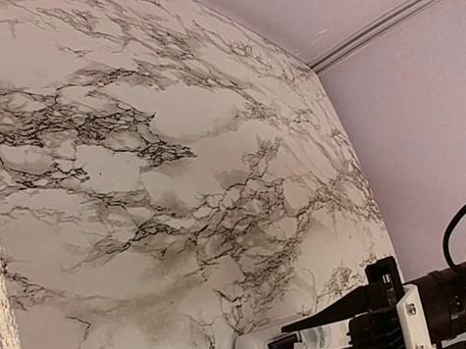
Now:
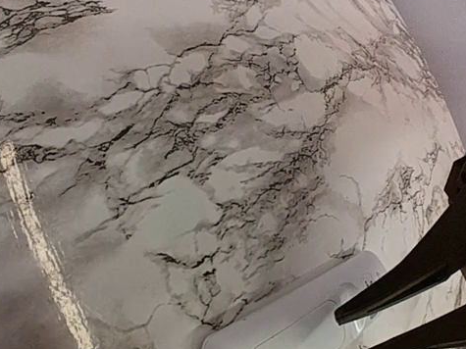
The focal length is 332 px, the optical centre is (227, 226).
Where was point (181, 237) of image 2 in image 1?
[227, 285]
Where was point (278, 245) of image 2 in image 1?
[269, 300]
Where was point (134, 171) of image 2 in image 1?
[209, 248]
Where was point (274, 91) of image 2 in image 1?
[270, 215]
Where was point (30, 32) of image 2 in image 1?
[160, 160]
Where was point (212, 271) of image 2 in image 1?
[240, 305]
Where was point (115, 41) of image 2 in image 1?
[198, 176]
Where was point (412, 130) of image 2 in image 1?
[353, 244]
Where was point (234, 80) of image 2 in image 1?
[252, 207]
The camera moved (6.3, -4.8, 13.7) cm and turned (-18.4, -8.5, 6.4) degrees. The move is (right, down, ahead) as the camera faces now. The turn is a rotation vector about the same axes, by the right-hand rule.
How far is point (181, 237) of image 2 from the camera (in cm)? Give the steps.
Same point in image 1: (227, 285)
Lens distortion: small
With the camera's turn undone = (227, 285) rotated by (18.4, 8.5, -6.4) degrees = (277, 174)
Parallax in x = 277 − 181 = 96 px
Pixels from centre = 277 − 227 = 50 px
Depth = (focal length × move right − pixels from centre × move ahead) ÷ parallax = (332 × 6.3 − 50 × 13.7) ÷ 96 = (2091.6 − 685) ÷ 96 = 1406.6 ÷ 96 = 14.7 cm
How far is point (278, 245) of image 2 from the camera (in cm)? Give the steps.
Same point in image 1: (269, 300)
Lens distortion: small
With the camera's turn undone = (269, 300) rotated by (18.4, 8.5, -6.4) degrees = (322, 185)
Parallax in y = 185 − 245 = -60 px
Pixels from centre = 185 − 226 = -41 px
Depth = (focal length × move down − pixels from centre × move ahead) ÷ parallax = (332 × (-4.8) − (-41) × 13.7) ÷ (-60) = (-1593.6 − (-561.7)) ÷ (-60) = -1031.9 ÷ (-60) = 17.2 cm
